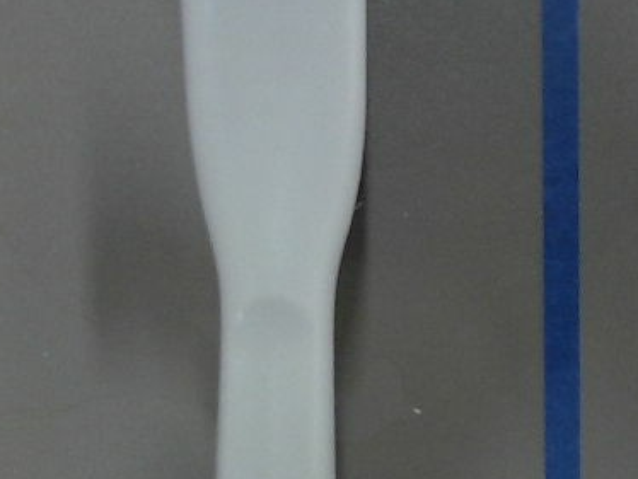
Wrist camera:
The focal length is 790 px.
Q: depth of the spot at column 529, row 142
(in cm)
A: 21.3 centimetres
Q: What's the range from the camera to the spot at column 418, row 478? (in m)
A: 0.223 metres
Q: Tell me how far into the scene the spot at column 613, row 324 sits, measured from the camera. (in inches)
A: 8.5 inches
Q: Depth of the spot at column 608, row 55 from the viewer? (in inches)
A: 8.2 inches
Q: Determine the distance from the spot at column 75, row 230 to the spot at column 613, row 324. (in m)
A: 0.151 metres
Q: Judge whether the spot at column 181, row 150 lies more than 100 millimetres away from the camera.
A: yes
